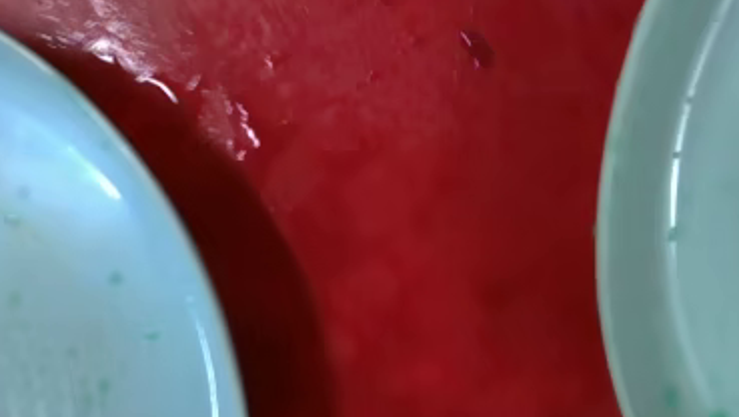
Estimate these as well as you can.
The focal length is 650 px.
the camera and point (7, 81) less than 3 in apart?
No.
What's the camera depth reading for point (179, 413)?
5.3 in.
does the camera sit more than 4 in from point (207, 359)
Yes.
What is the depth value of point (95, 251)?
5.3 in.
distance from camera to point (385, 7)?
5.0 in.
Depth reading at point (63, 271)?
5.4 in.
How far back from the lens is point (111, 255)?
5.3 in.
